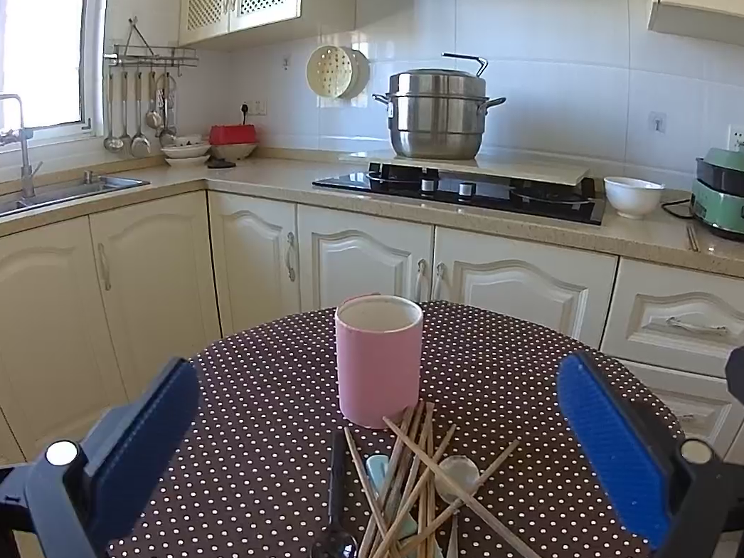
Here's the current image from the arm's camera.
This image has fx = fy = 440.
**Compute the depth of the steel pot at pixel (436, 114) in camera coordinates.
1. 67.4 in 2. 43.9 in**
2. 43.9 in

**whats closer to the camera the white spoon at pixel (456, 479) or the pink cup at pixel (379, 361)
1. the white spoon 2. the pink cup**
1. the white spoon

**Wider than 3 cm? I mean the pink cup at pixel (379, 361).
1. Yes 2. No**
1. Yes

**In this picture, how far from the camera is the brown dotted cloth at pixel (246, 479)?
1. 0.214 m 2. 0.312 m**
2. 0.312 m

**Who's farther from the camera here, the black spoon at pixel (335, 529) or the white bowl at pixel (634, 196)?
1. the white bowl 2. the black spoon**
1. the white bowl

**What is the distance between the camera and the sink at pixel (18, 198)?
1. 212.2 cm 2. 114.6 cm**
2. 114.6 cm

